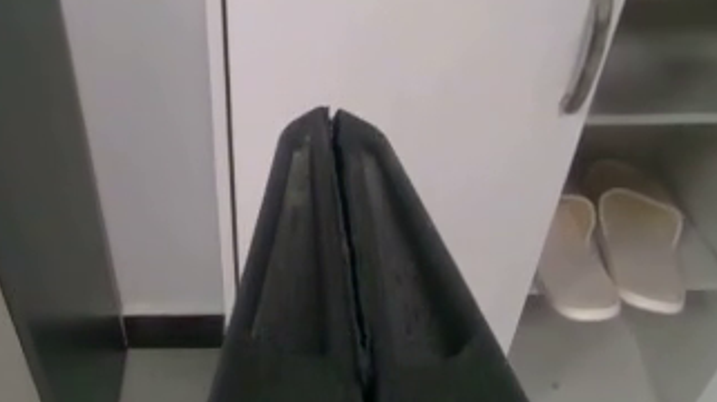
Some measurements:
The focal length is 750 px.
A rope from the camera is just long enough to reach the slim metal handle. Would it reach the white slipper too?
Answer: No.
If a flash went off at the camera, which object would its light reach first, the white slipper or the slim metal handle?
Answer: The slim metal handle.
